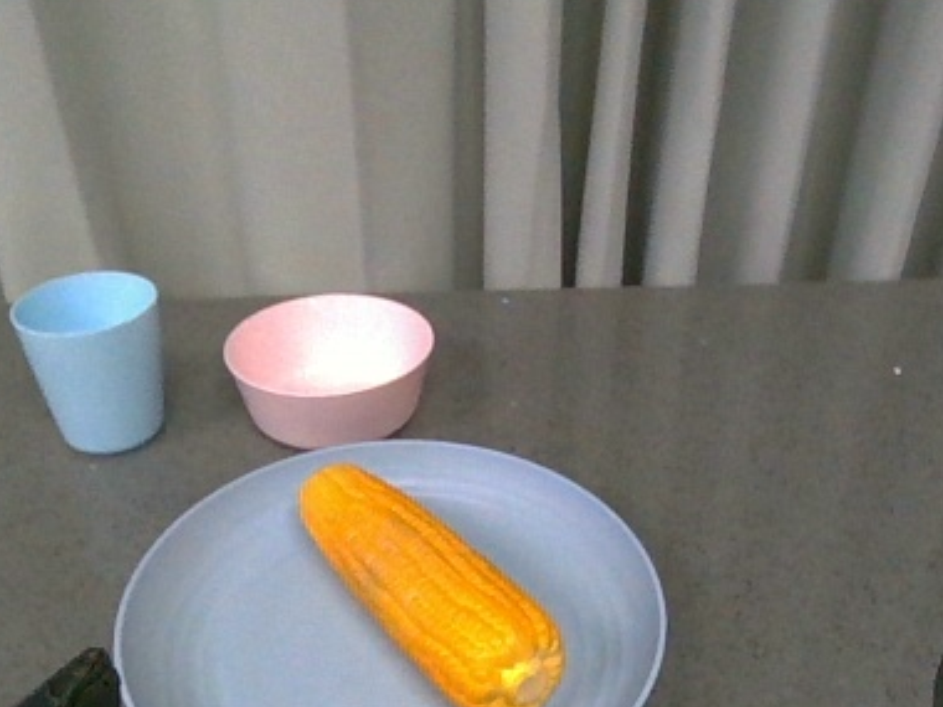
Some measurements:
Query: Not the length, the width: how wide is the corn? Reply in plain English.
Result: I'd put it at 1.9 in.
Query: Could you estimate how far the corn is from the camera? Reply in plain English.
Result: Roughly 14.9 in from the viewpoint.
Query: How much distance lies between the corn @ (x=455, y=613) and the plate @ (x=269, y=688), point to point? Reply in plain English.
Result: Straight line: 3.4 in.
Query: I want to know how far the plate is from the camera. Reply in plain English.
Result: Around 15.7 in.
